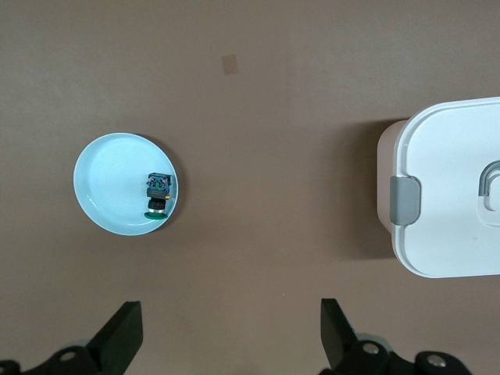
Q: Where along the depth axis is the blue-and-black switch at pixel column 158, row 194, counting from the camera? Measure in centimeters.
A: ~51.9 cm
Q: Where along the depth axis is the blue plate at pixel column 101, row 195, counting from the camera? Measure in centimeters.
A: ~54.9 cm
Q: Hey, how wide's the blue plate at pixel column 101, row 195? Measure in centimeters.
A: ~18.5 cm
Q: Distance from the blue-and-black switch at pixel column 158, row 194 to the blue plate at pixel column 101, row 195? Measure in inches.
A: ~4.6 in
